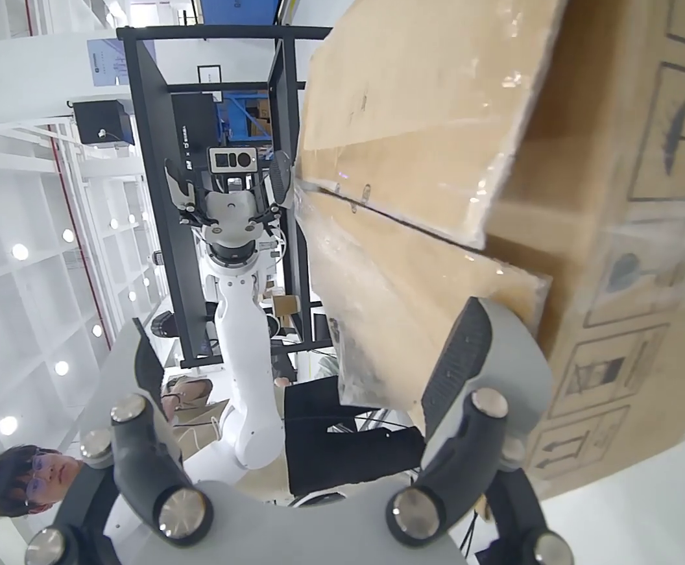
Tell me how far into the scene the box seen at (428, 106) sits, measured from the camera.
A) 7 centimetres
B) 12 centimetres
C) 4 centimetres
B
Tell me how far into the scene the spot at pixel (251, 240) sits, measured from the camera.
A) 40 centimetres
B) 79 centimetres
A
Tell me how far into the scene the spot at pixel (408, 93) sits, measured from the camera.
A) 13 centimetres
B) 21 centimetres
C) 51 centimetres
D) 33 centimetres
A
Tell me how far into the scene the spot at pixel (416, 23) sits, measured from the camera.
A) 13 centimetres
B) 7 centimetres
A
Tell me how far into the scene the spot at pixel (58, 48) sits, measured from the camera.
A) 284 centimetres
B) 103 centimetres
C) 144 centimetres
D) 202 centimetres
A
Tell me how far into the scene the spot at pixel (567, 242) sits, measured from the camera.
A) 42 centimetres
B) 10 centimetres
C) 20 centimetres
B
